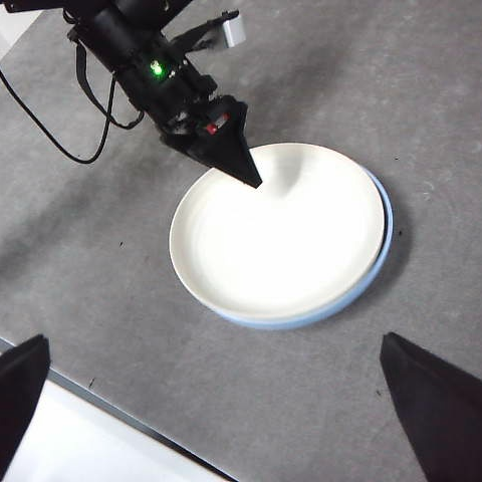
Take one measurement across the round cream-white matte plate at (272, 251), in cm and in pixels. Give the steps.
Real size ≈ 20.1 cm
Edges: (180, 281), (374, 184)
Size in the image = sqrt((374 - 180)^2 + (281 - 184)^2) = 217 px
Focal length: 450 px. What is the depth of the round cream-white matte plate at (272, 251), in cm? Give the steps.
Distance = focal length * real size / size in the image = 450 * 20.1 / 217 = 41.7 cm
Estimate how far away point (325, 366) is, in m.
0.39
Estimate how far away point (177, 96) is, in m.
0.36
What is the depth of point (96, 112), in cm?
65.8
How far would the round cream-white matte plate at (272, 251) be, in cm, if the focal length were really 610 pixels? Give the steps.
Distance = focal length * real size / size in the image = 610 * 20.1 / 217 = 56.5 cm
